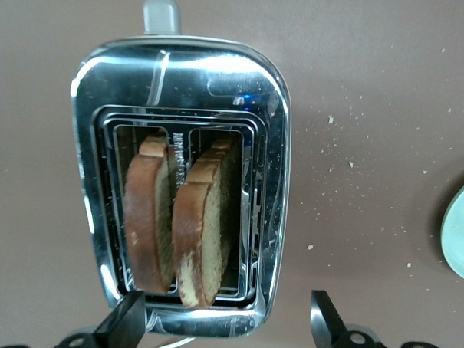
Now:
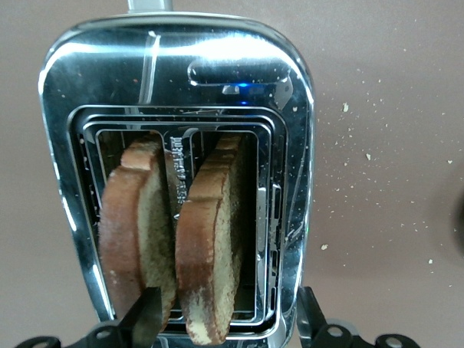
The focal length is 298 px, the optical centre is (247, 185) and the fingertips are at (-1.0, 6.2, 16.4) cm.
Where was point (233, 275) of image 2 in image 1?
[221, 255]
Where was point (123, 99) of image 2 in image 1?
[137, 101]
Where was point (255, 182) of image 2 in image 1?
[241, 172]
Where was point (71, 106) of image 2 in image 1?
[96, 105]
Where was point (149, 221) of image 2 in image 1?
[161, 198]
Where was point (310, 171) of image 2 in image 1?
[287, 166]
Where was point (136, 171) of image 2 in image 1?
[153, 157]
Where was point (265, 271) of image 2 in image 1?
[248, 252]
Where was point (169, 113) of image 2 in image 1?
[173, 114]
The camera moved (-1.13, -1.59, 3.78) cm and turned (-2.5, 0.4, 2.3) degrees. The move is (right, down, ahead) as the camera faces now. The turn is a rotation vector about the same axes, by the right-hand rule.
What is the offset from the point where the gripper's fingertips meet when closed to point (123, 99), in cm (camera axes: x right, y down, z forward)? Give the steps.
Match in image 1: (137, 101)
Lens distortion: small
Corrected for the turn = (137, 101) rotated by (2.5, -0.4, -2.3) degrees = (130, 91)
Disparity in y = 91 − 99 = -8 px, too small to triangulate
Depth by eye ≈ 15.2 cm
Right of the camera = (x − centre x) × depth ÷ focal length = (123 − 247) × 15.2 ÷ 298 = -6.3 cm
Down from the camera = (y − centre y) × depth ÷ focal length = (99 − 185) × 15.2 ÷ 298 = -4.4 cm
Offset = (right, down, depth) − fingertips = (-6.3, -4.4, 15.2) − (-1.0, 6.2, 16.4) = (-5.3, -10.6, -1.2) cm
Between the fingers? no
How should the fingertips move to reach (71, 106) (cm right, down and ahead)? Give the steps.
Match in image 1: (96, 105)
Lens distortion: small
Corrected for the turn = (96, 105) rotated by (2.5, -0.4, -2.3) degrees = (88, 97)
Disparity in x = 88 − 71 = 17 px
Pixels from centre = 88 − 247 = -159 px
Depth = (focal length × move right − pixels from centre × move ahead) ÷ disparity = (298 × (-1.13) − (-159) × 3.78) ÷ 17 = (-336.74 − (-601.02)) ÷ 17 = 264.28 ÷ 17 = 15.5 cm
Right of the camera ≈ -9.3 cm
Down from the camera ≈ -4.2 cm
Offset = (right, down, depth) − fingertips = (-9.3, -4.2, 15.5) − (-1.0, 6.2, 16.4) = (-8.3, -10.4, -0.9) cm
Between the fingers? no
